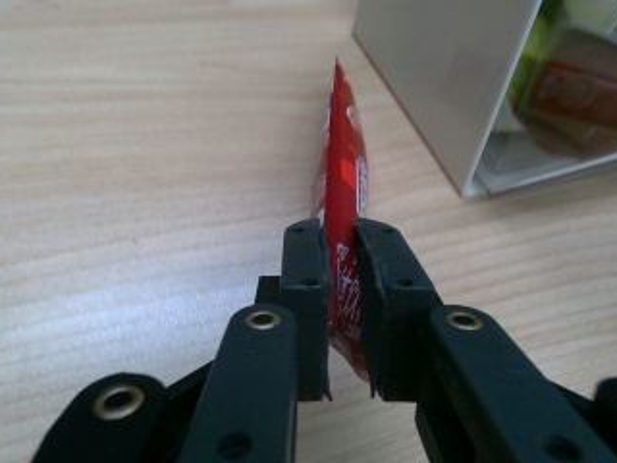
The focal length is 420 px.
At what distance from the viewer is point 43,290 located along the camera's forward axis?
131mm

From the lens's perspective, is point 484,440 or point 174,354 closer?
point 484,440

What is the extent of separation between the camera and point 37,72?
183mm

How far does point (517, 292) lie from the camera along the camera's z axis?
0.16 metres

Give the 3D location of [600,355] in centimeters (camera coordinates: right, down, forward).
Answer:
(10.3, 4.4, 15.0)

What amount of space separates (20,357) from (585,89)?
192mm

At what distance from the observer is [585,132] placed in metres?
0.14

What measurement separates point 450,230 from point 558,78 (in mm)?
64

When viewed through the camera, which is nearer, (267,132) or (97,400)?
(97,400)

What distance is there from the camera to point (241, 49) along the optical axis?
215 mm

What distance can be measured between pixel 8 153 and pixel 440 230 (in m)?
0.17

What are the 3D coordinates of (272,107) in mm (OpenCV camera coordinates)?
(-17, -58, 194)

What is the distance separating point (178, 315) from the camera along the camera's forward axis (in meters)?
0.13

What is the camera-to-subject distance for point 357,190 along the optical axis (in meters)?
0.12

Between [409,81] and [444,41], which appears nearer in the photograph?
[444,41]

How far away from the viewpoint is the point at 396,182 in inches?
7.10

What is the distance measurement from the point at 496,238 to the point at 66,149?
0.18m

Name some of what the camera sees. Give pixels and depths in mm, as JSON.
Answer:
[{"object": "slim red sachet", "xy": [344, 203], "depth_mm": 109}]
